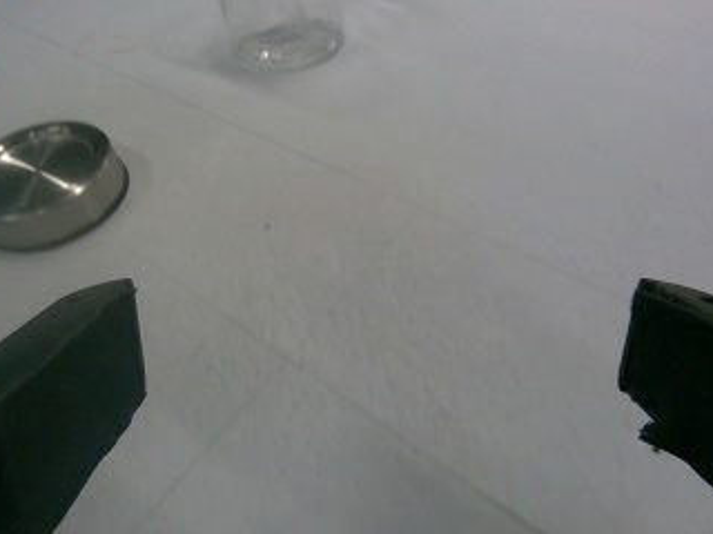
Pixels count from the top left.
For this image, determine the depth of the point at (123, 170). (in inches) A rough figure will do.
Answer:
About 9 in.
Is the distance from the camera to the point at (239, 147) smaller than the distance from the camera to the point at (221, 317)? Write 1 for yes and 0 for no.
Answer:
0
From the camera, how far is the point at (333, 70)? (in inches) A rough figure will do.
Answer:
About 12 in.
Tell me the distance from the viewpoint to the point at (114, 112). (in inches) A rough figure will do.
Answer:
About 11 in.
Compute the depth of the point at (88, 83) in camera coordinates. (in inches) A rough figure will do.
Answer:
About 12 in.
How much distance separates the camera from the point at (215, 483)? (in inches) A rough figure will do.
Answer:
About 6 in.
